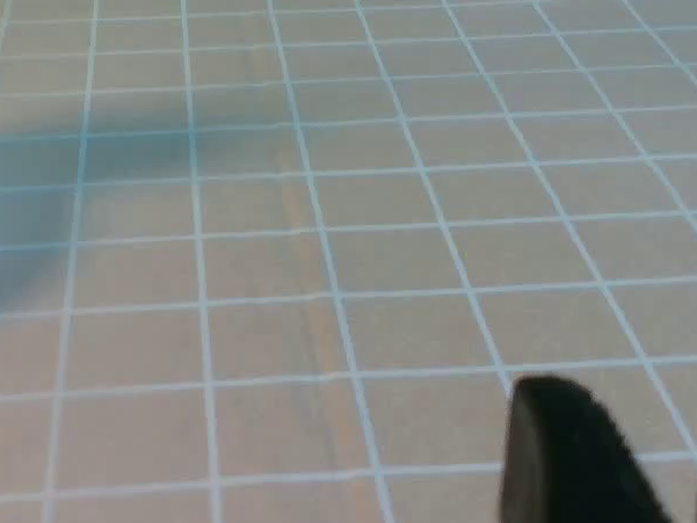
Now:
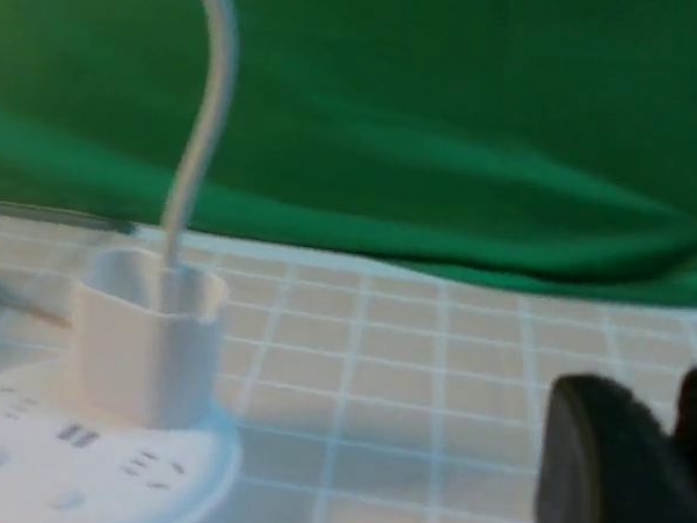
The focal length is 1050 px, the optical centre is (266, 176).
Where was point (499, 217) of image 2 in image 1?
out of view
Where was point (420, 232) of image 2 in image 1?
out of view
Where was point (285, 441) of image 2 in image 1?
[31, 144]
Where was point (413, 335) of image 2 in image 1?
[155, 21]
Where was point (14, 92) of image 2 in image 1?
out of view
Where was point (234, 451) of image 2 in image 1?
out of view
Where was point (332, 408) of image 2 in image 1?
[78, 104]
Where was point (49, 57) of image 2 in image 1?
out of view
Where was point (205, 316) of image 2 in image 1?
out of view
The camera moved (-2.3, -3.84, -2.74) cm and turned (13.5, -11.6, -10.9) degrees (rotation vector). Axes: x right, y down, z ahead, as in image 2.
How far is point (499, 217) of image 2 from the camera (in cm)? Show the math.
Same point in image 1: out of view, so can't triangulate
Estimated depth ≈ 67.6 cm
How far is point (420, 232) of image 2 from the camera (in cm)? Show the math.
Same point in image 1: out of view, so can't triangulate
Estimated depth ≈ 68.3 cm
